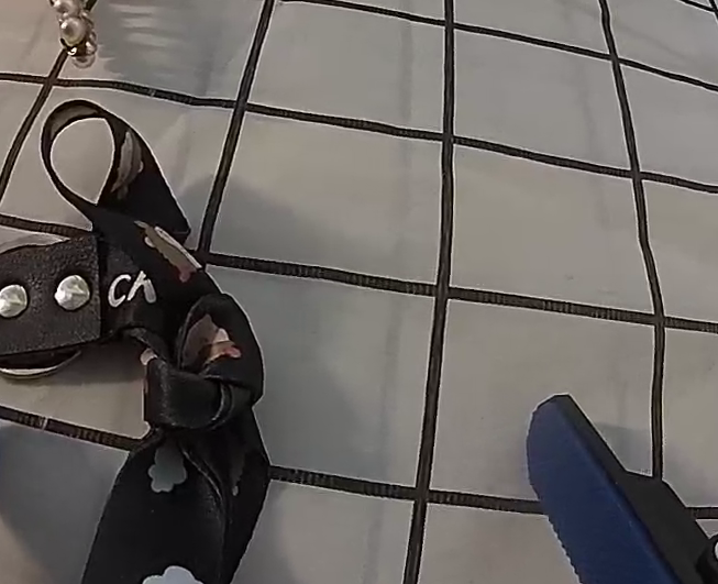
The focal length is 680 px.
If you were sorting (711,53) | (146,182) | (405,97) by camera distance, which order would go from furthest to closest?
1. (711,53)
2. (405,97)
3. (146,182)

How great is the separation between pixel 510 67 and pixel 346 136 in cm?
5.0

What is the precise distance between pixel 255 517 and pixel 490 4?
0.144 meters

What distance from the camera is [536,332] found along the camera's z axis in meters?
0.131

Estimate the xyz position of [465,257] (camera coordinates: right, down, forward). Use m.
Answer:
(0.022, -0.007, 0.137)

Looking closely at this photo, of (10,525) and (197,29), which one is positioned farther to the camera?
(197,29)

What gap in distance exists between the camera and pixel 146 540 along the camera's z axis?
96mm

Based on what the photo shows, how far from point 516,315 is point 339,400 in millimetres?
39

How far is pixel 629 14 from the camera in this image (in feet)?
0.592

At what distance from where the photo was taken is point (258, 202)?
0.448ft

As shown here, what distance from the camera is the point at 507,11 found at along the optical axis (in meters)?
0.173

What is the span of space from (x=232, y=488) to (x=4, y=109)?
0.103 m

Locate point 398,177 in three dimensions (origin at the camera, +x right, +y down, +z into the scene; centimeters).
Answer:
(0.9, -2.4, 14.3)

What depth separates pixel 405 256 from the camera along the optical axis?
0.444ft

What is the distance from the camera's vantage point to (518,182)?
147mm

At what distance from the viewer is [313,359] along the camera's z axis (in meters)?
0.124

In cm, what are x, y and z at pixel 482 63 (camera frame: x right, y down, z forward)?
(3.2, -5.6, 16.2)

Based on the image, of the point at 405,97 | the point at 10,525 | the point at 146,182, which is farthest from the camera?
the point at 405,97

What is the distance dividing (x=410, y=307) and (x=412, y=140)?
0.134ft

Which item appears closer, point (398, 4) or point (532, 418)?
point (532, 418)

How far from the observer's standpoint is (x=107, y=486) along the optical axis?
108 mm

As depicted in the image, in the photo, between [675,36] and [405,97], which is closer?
[405,97]

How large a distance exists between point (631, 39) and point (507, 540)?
0.141 metres
